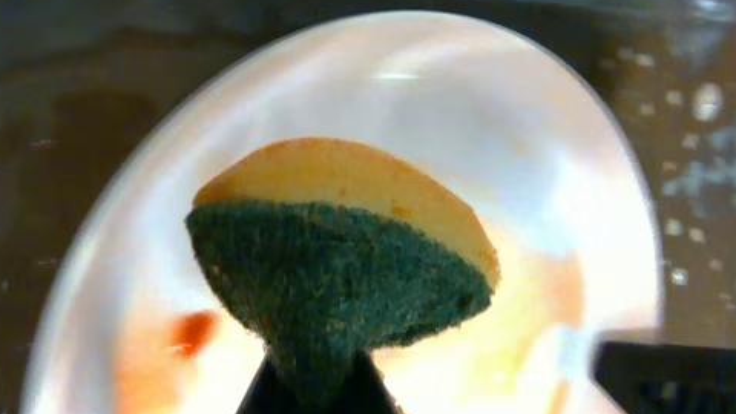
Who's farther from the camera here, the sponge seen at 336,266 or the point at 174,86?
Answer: the point at 174,86
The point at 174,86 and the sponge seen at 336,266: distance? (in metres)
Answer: 0.068 meters
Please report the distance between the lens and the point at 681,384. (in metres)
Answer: 0.170 meters
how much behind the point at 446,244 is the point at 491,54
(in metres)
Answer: 0.069 meters
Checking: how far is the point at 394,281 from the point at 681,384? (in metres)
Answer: 0.139 meters
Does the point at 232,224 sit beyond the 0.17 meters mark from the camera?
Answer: nope
